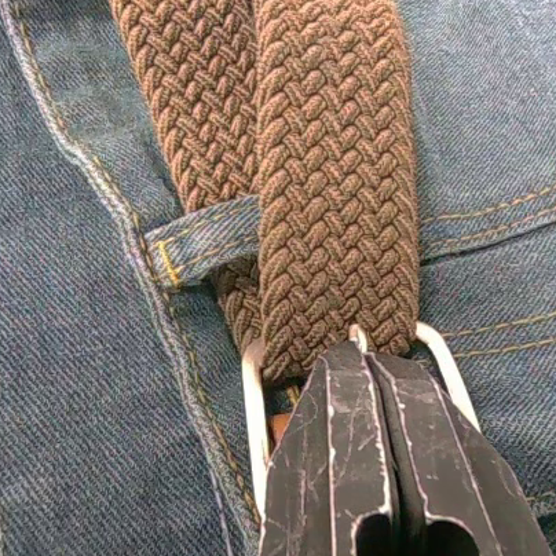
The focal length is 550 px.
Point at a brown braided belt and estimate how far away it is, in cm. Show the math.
Position in the image: (278, 99)
Endpoints: (174, 181), (410, 131)
Span in the image = sqrt((410 - 174)**2 + (181 - 131)**2) = 241 px
True span ~ 4.7 cm
Depth = focal length * true span / span in the image = 550 * 4.7 / 241 = 10.7 cm
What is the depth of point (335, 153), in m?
0.099
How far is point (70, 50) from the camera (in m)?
0.125
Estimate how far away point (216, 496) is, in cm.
9.3
